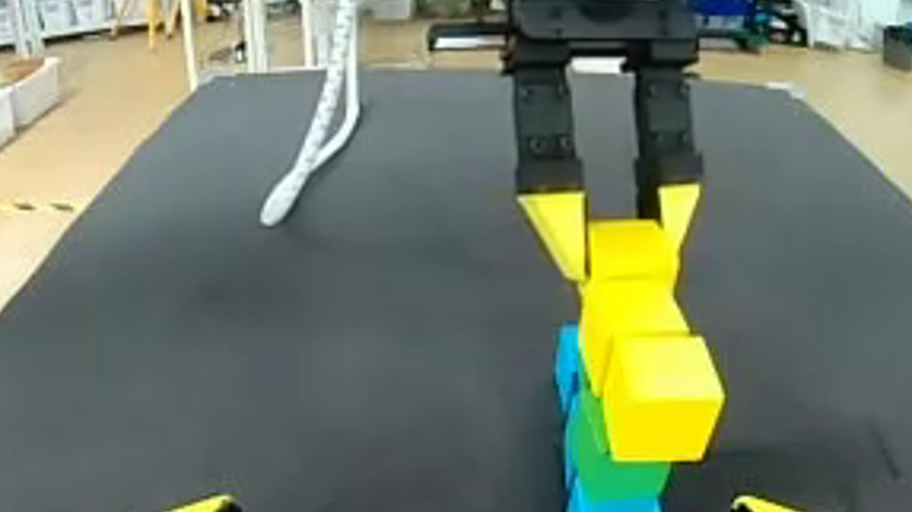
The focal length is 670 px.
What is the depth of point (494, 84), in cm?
66.7
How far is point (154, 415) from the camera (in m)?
0.28
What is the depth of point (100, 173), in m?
2.15
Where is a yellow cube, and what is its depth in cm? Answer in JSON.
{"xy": [662, 399], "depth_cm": 19.2}
